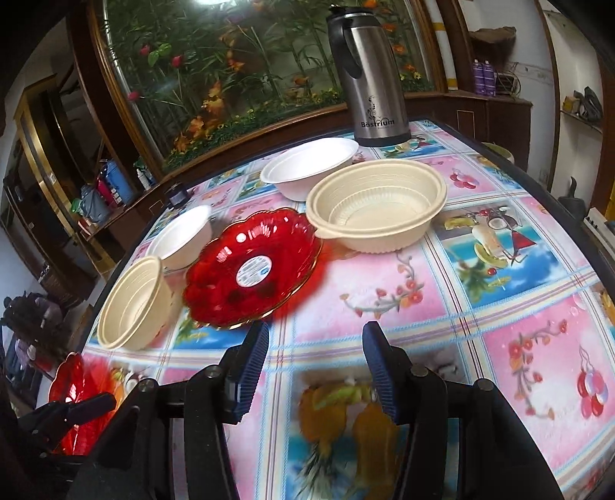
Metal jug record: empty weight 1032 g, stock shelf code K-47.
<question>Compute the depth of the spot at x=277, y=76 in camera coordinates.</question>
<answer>95.6 cm</answer>
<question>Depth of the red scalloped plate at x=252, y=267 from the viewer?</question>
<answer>26.2 cm</answer>
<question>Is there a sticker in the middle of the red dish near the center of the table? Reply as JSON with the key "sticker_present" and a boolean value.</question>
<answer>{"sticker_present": true}</answer>
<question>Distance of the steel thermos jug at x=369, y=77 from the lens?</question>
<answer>32.2 cm</answer>
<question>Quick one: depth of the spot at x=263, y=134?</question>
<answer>110.9 cm</answer>
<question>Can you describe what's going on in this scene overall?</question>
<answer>A table with a colorful, fruit-patterned covering holds several bowls and dishes, along with a tall metallic jug toward the back. Black gripper fingers reach in from the bottom of the view. Behind the table there is a large wood-framed panel showing plants and flowers, with some cluttered shelves to the sides.</answer>
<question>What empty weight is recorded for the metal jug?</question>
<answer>1032 g</answer>
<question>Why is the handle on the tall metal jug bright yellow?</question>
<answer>The jug's handle is actually black, not yellow.</answer>
